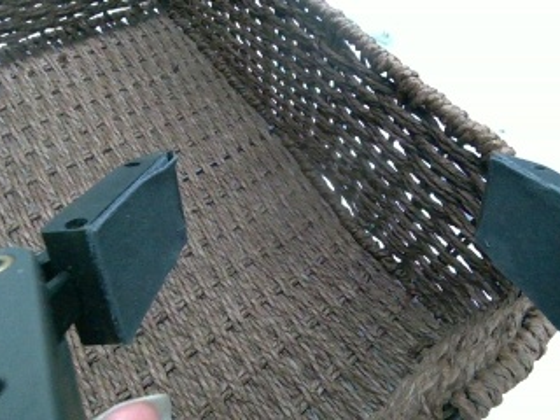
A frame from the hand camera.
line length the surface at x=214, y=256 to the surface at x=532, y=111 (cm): 31.8
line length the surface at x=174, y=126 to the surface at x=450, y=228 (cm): 20.8
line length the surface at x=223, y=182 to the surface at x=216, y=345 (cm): 10.8
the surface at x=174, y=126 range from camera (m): 0.289
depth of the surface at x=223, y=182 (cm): 26.5
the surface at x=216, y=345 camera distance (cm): 20.7
